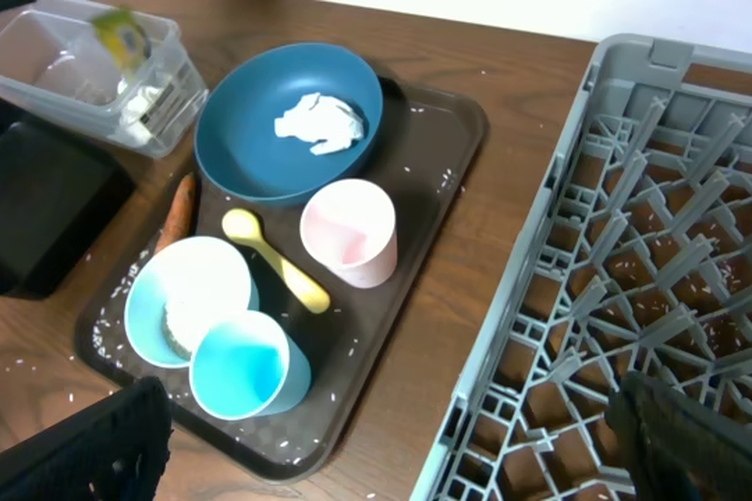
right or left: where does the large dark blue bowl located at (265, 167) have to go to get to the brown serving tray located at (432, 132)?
right
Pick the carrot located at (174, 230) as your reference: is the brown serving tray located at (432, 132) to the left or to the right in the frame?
right
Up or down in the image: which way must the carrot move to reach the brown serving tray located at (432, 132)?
up
